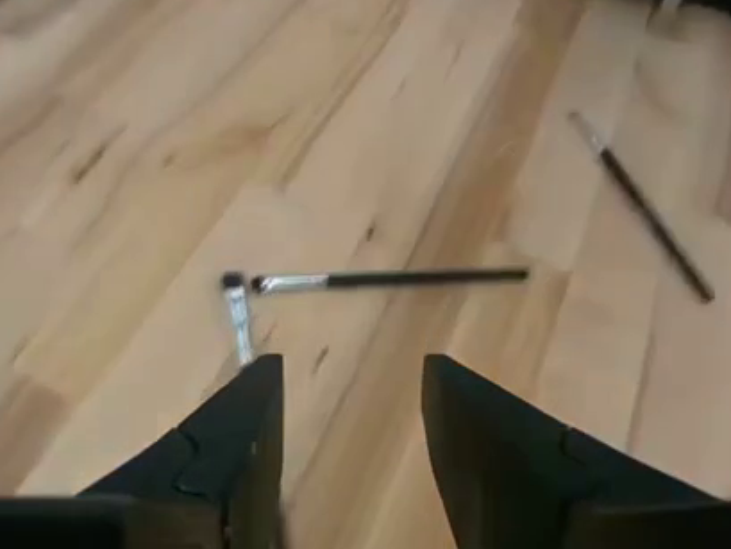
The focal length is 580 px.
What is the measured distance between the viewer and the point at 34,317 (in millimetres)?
251

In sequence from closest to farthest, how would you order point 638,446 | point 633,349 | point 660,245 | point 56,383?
1. point 56,383
2. point 638,446
3. point 633,349
4. point 660,245

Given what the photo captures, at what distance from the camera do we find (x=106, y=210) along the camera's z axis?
0.288 m

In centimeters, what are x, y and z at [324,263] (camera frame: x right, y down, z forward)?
(-2.1, -0.5, 29.3)

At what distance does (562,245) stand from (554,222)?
0.050ft

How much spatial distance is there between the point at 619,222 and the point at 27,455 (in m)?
0.318

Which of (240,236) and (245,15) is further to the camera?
(245,15)

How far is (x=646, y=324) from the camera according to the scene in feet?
0.997

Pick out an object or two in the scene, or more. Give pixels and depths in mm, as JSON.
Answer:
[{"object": "longer brush", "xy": [388, 278], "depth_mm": 293}]

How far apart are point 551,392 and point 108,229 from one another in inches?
9.00

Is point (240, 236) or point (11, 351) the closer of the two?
point (11, 351)

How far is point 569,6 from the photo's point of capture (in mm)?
445

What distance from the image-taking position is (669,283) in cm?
32.0

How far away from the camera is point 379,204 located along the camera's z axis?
0.318 m

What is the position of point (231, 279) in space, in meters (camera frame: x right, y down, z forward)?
(-0.066, 0.003, 0.278)

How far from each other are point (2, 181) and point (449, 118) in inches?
10.12

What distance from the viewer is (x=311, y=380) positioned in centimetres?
25.9

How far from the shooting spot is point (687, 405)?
284 millimetres
